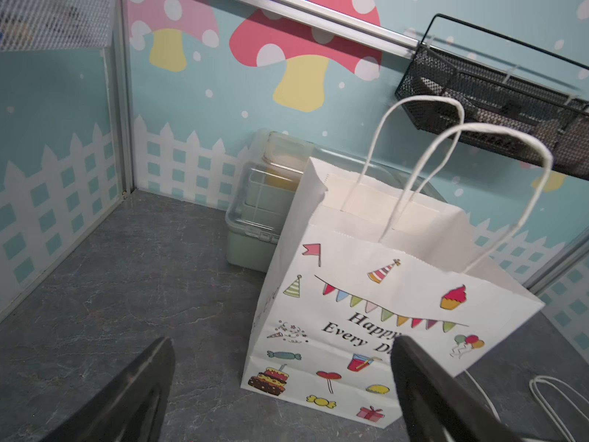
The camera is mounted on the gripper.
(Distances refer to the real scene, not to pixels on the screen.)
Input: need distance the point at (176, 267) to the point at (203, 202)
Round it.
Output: 0.22 m.
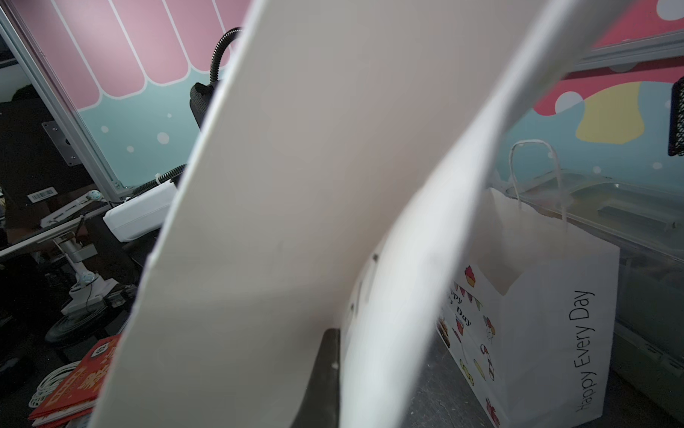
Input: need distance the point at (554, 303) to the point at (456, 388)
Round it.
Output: 0.25 m.
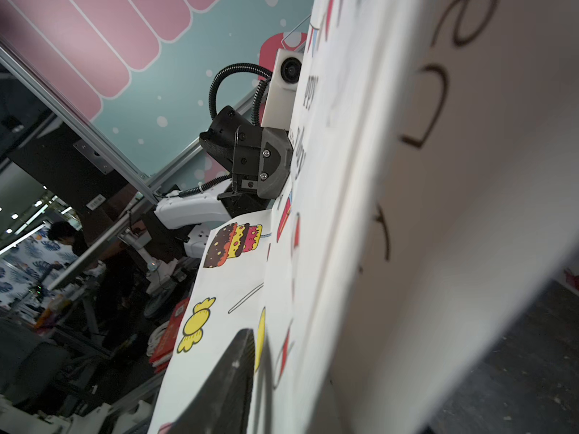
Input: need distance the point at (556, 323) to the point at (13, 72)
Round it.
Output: 1.12 m.
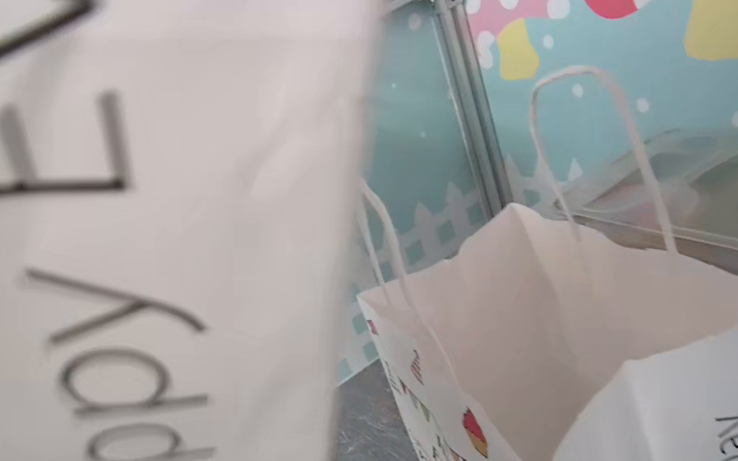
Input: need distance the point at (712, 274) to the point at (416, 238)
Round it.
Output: 0.59 m.
